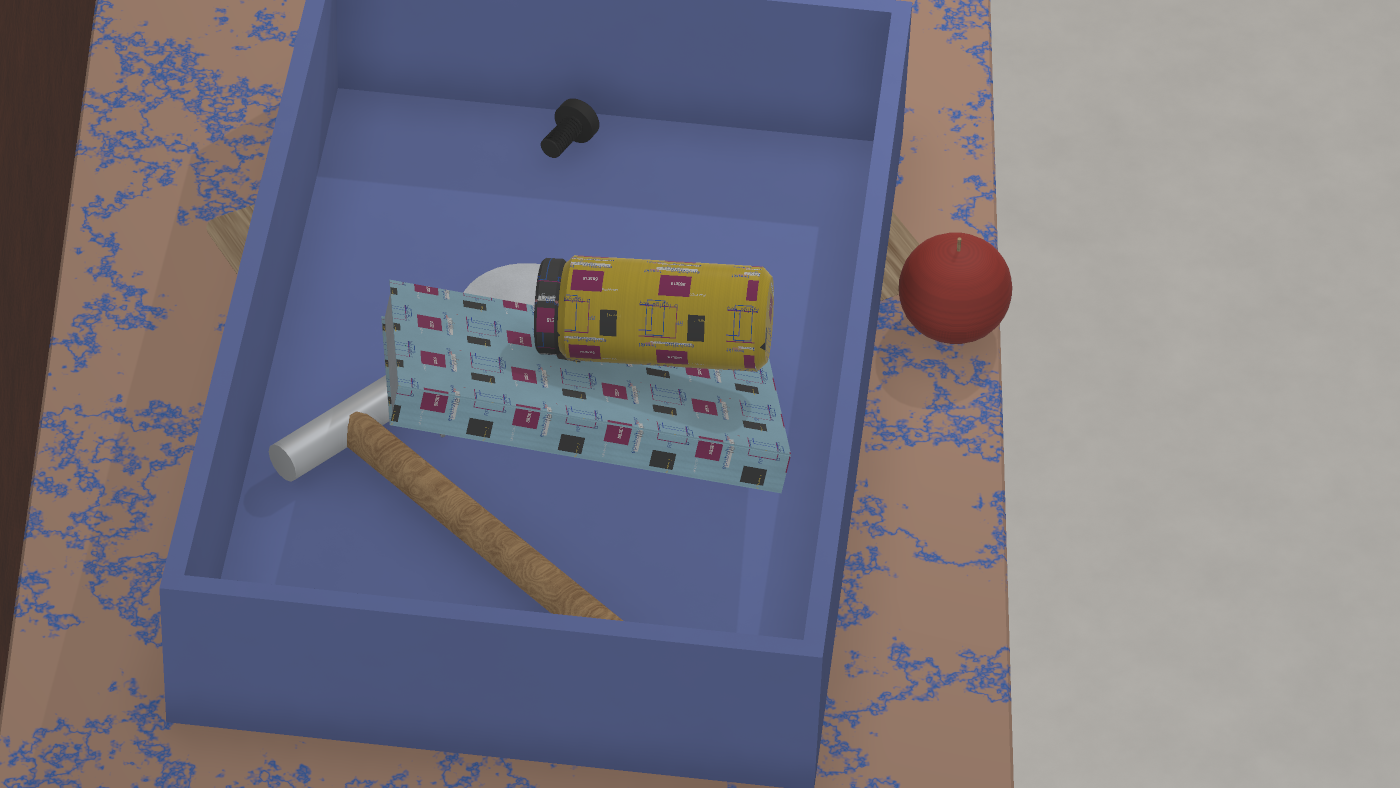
Prompt: How far do you reckon the bolt @ [570, 127] is from the hammer @ [431, 495]? Use m. Roughly is fine. Reply in plain English.
Response: About 0.4 metres apart.

Prompt: Distance of pixel [71, 657] from the lens? Use m. Roughly is fine. Reply in plain English.
Response: I'd say 3.7 metres.

Prompt: Tell me the distance between the camera and the jar @ [654, 312]. Use m. Roughly is fine. Reply in plain English.
Response: 3.7 metres from the camera.

Prompt: From this vantage point, how far off is the bolt @ [570, 127]? Use m. Roughly is fine. Reply in plain English.
Response: The camera is 4.0 metres from the bolt @ [570, 127].

